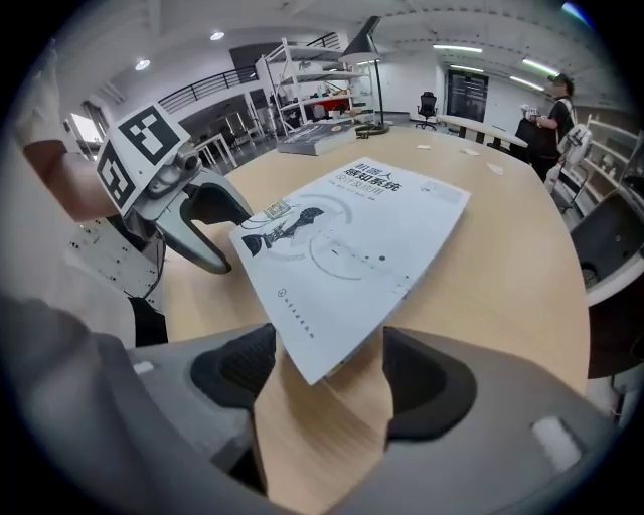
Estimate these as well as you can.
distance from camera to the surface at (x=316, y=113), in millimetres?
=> roughly 3898 mm
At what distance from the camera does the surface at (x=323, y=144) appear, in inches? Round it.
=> roughly 15 in
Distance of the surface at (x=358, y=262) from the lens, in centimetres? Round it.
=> roughly 12 cm
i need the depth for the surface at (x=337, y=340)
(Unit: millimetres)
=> roughly 84 mm
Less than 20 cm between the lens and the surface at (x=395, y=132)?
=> nope
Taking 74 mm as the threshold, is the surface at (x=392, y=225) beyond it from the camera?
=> yep
